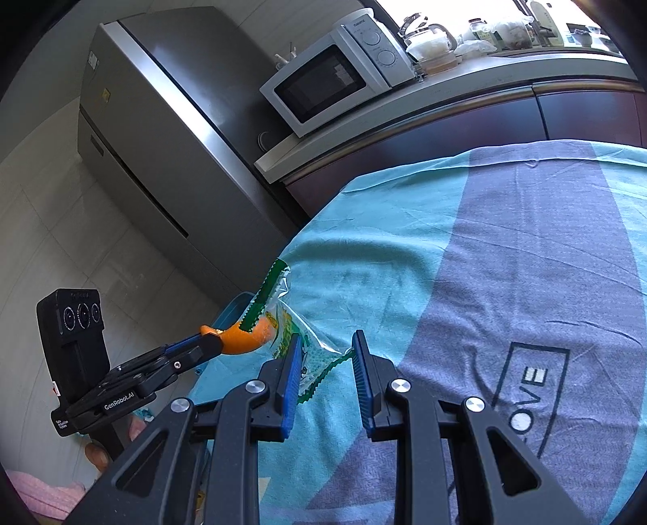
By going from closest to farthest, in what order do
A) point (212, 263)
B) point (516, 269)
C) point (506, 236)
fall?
1. point (516, 269)
2. point (506, 236)
3. point (212, 263)

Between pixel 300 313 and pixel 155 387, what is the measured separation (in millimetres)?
156

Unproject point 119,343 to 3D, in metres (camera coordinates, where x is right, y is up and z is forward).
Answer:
(-1.096, -0.342, 0.946)

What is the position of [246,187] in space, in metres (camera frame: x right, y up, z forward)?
(-0.230, 0.266, 0.661)

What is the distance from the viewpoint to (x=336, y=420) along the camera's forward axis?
0.147 meters

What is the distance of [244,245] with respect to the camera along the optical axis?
85.3 centimetres

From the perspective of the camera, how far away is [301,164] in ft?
2.060

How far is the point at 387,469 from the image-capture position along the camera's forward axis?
0.348 ft

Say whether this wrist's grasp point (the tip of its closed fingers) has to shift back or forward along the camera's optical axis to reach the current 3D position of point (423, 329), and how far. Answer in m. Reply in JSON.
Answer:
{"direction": "forward", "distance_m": 0.028}

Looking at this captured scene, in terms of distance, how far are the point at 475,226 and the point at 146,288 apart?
1.467 m

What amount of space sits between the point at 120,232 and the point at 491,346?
1570 mm

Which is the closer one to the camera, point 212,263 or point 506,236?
point 506,236

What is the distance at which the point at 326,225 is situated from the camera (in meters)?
0.351

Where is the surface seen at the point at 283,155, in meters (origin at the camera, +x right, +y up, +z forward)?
(-0.141, 0.411, 0.739)

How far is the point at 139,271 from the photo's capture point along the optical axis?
3.592ft

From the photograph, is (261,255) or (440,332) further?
(261,255)

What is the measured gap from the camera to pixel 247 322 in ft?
0.507

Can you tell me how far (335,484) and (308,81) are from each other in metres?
0.874

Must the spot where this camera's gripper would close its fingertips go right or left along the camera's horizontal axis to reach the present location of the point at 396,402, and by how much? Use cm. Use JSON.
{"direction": "right", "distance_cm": 2.2}

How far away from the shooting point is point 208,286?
127.9 cm

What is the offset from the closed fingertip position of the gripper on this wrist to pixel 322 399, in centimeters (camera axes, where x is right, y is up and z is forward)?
(-0.4, -5.0, 3.6)

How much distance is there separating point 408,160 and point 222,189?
528mm

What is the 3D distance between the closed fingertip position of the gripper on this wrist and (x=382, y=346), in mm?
56

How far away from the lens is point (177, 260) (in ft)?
3.888

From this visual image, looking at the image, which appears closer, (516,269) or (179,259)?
(516,269)

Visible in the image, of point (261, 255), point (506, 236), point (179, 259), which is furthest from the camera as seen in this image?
point (179, 259)

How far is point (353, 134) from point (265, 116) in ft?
1.426
